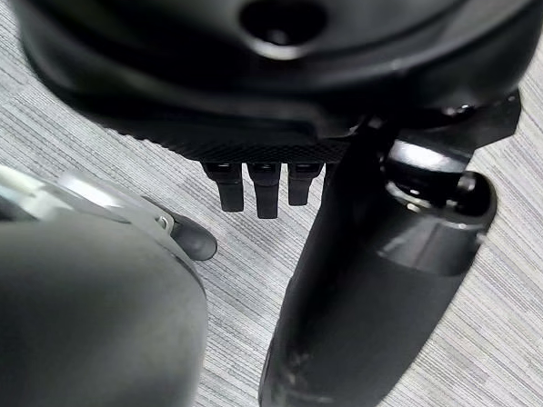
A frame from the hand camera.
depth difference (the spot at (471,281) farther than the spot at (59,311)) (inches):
21.2
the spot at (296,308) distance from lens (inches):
3.3
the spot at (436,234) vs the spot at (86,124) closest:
spot at (436,234)
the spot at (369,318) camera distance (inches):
2.8
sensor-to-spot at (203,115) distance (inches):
2.5
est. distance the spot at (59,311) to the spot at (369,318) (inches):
5.4
